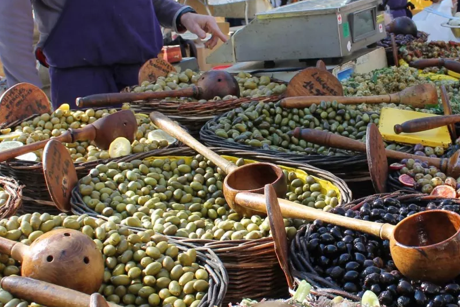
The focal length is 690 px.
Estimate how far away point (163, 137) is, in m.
2.436
